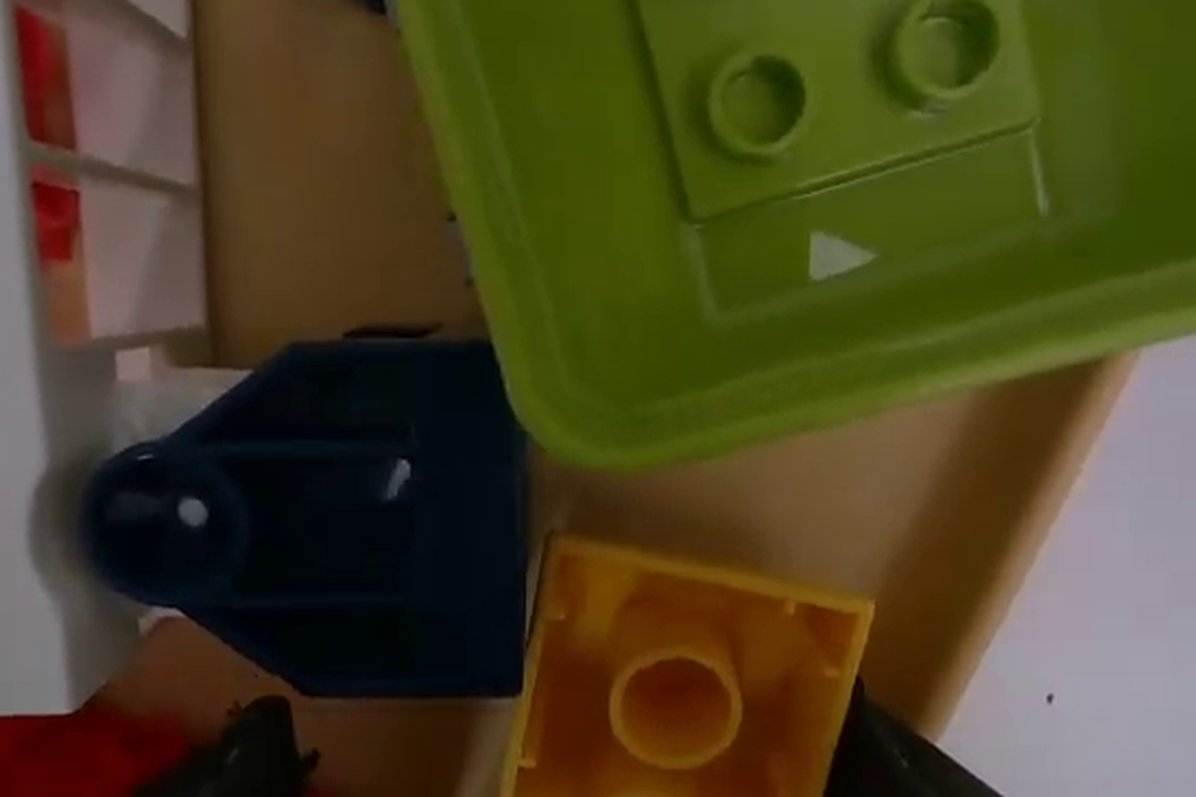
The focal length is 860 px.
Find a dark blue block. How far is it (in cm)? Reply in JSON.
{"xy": [330, 518], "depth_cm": 7.5}
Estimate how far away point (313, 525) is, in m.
0.075
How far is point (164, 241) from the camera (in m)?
0.093
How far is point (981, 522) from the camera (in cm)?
9.9
